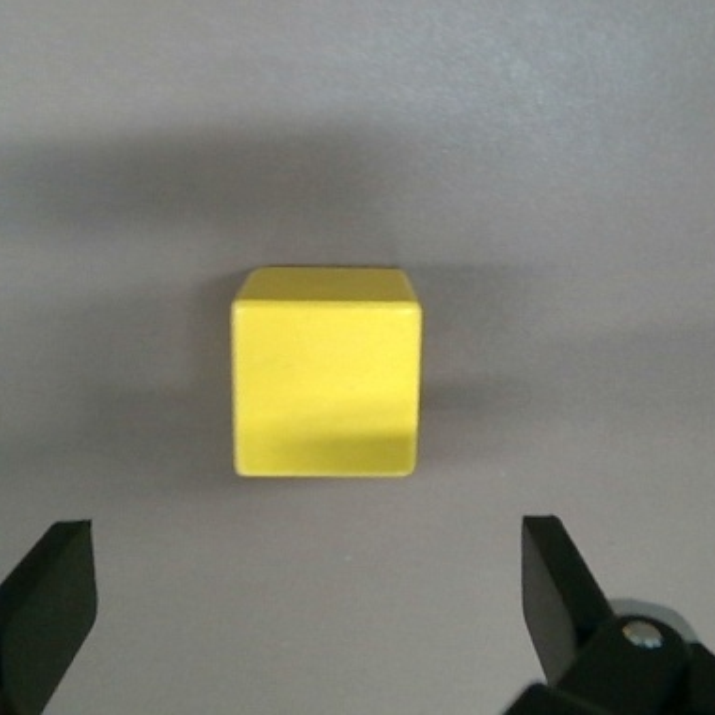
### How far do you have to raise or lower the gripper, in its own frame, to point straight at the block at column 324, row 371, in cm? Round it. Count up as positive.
3

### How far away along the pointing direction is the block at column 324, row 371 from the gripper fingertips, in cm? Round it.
3

